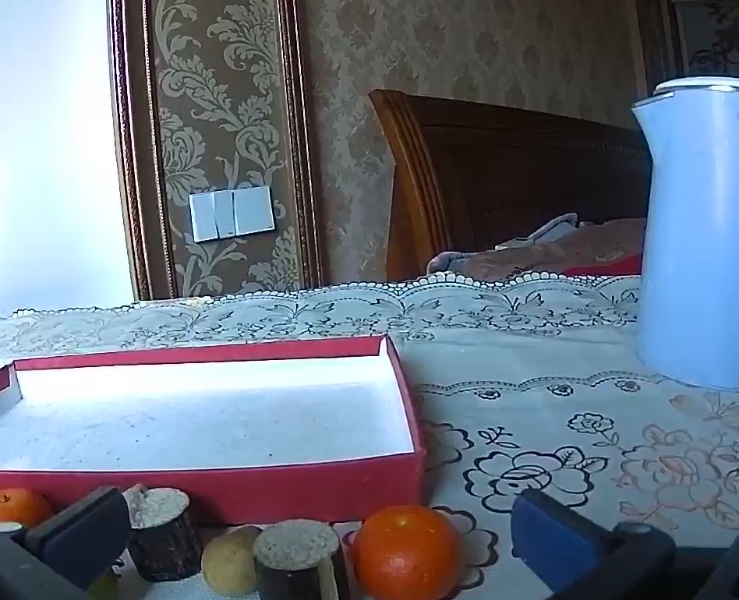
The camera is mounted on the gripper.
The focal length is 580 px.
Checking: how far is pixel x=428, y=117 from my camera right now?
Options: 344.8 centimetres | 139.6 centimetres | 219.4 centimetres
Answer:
139.6 centimetres
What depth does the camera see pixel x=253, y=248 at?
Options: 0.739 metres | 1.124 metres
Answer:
1.124 metres
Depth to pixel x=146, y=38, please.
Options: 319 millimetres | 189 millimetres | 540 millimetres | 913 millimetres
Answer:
913 millimetres
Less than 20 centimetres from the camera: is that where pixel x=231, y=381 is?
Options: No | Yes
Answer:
No
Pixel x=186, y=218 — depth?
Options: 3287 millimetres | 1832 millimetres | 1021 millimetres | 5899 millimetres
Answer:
1021 millimetres
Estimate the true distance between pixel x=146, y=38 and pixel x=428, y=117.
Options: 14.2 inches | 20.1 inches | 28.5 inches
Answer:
28.5 inches
